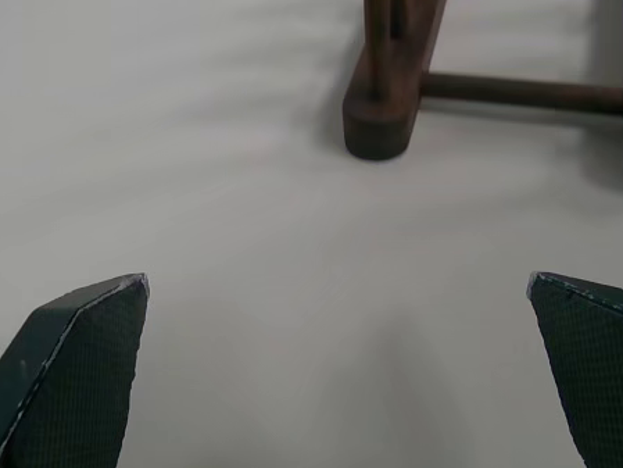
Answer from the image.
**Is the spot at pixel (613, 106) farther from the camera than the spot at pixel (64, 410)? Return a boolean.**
True

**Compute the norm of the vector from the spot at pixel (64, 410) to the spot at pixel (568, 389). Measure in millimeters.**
About 78 millimeters.

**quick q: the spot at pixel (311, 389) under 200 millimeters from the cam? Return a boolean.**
True

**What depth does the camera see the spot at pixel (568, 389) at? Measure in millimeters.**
About 92 millimeters.

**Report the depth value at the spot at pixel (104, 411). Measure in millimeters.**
About 79 millimeters.

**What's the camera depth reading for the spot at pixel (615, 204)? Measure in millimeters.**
About 179 millimeters.

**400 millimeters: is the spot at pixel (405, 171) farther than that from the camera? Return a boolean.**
False

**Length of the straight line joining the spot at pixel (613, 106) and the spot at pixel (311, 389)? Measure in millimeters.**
About 149 millimeters.

